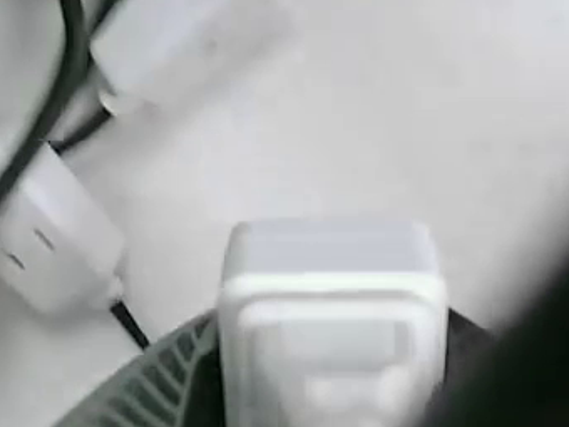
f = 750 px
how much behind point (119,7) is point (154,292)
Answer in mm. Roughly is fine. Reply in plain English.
The distance from the camera to point (154,292) minus the distance to point (119,7) comes out to 31 mm.
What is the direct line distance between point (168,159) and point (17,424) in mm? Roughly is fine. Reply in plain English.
The distance of point (168,159) from point (17,424) is about 95 mm.
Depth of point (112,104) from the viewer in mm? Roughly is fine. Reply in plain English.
The range from the camera to point (112,104) is 206 mm.
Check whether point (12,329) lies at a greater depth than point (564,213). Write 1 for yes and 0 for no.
1
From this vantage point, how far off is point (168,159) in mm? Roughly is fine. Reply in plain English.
From the viewpoint of this photo, point (168,159) is 224 mm away.
